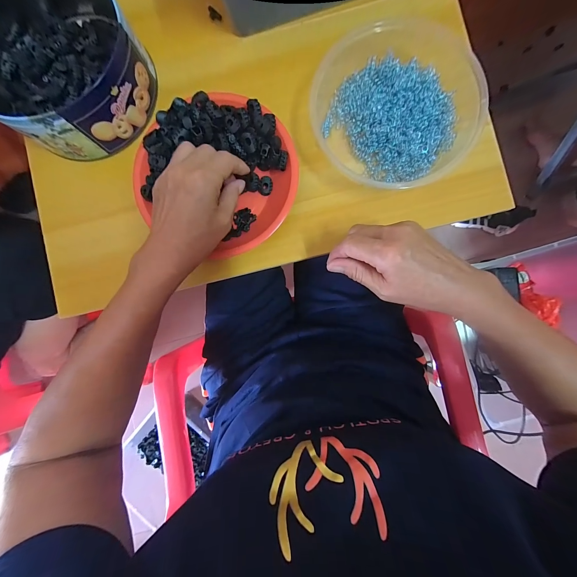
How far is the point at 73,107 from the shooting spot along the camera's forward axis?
26.5cm

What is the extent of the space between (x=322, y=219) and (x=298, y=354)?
19.1 centimetres

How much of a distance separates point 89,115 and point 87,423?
0.322 metres

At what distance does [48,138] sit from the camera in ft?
0.957

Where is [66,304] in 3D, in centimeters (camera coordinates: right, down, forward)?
(-30.8, 2.2, 34.7)

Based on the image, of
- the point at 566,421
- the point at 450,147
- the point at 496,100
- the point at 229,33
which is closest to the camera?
the point at 566,421

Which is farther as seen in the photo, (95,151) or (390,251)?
(95,151)

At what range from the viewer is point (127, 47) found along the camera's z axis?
271 mm

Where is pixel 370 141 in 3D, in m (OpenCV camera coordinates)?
(0.099, -0.178, 0.305)

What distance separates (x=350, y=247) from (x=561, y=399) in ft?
0.796

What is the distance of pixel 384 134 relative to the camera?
29.9 centimetres

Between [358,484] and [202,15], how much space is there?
0.545 m

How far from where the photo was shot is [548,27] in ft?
2.672

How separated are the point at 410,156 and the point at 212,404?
44.7cm

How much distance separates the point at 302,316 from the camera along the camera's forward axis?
443mm

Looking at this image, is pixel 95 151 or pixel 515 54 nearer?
pixel 95 151

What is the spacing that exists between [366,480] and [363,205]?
0.279m

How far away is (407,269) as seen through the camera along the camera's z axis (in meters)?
0.217

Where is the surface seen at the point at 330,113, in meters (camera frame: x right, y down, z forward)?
(0.053, -0.222, 0.317)

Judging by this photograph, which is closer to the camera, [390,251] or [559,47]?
[390,251]

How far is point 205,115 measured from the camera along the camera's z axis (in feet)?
0.940

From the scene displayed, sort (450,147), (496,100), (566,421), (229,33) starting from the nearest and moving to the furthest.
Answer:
(566,421) → (450,147) → (229,33) → (496,100)

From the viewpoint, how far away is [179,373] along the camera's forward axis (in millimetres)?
394
